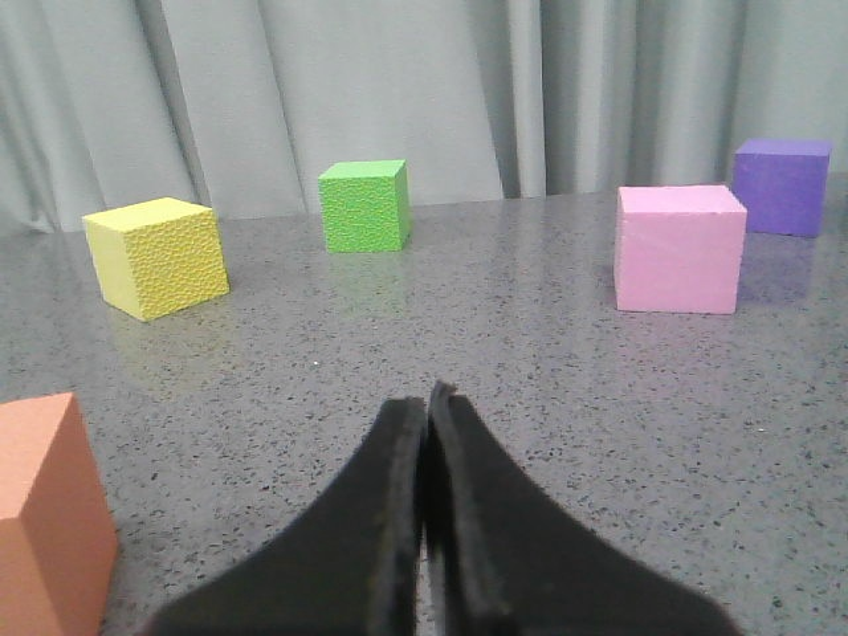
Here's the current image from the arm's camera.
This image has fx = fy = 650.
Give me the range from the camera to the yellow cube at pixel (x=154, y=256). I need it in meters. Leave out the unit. 0.402
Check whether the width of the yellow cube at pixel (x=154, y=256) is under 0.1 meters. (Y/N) Y
